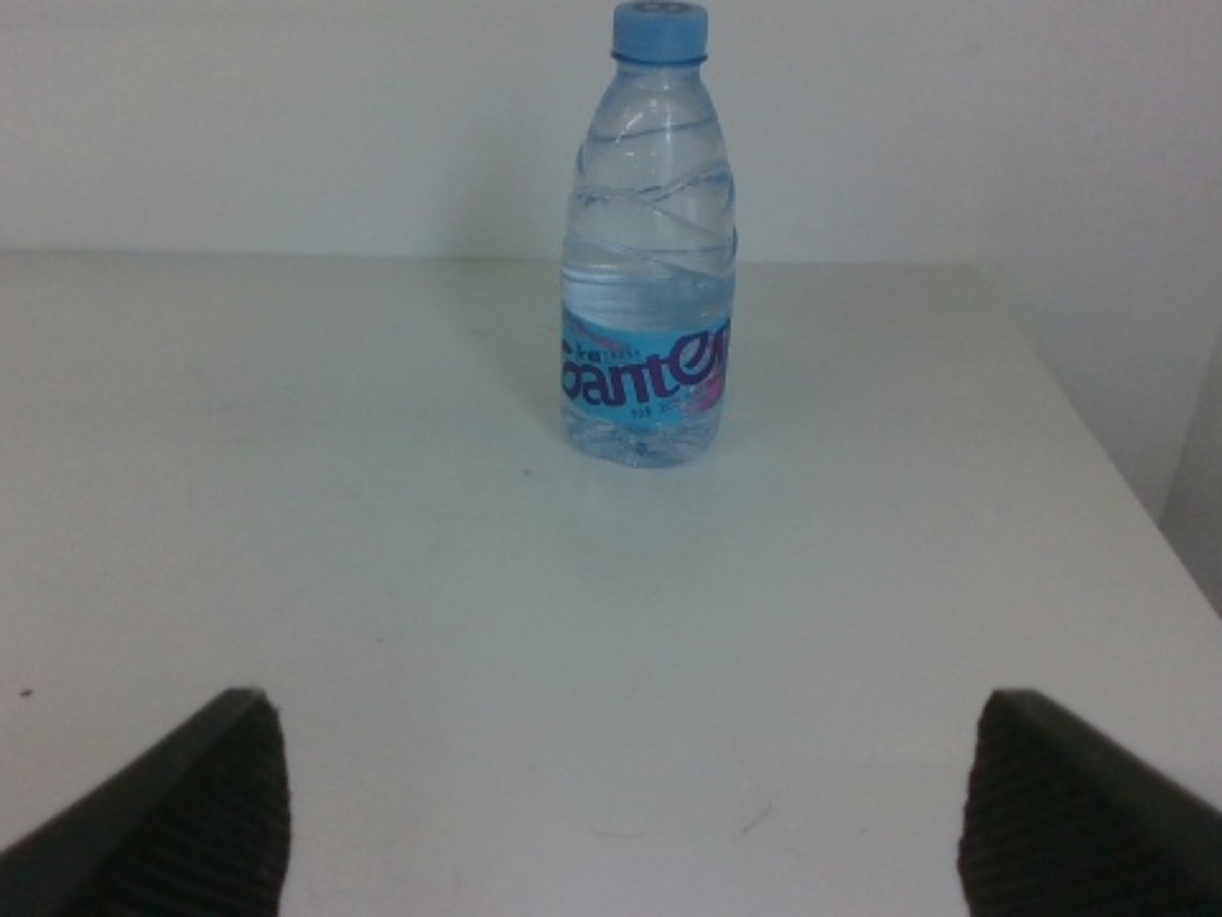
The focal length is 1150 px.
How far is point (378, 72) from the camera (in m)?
0.59
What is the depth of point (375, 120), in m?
0.61
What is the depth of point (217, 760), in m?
0.10
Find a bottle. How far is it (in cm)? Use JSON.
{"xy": [650, 245], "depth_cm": 40.9}
